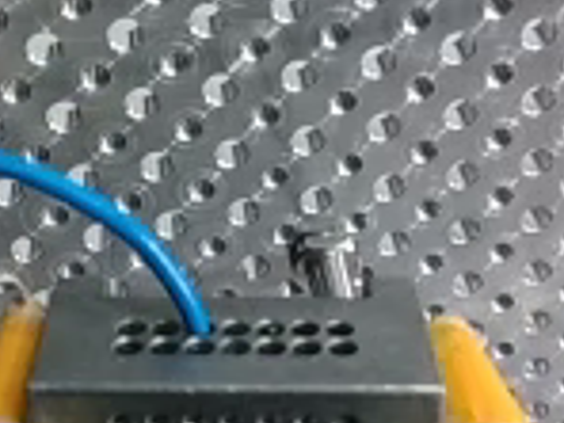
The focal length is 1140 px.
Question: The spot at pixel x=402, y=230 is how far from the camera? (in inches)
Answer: ~12.7 in.

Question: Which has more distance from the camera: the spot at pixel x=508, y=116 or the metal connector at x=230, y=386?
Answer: The spot at pixel x=508, y=116.

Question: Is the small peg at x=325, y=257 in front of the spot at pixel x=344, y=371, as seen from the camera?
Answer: No.

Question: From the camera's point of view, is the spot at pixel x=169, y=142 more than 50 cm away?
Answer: No.

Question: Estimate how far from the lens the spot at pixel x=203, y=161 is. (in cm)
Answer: ~30.0 cm.

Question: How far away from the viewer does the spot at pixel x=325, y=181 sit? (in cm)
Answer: ~30.8 cm.

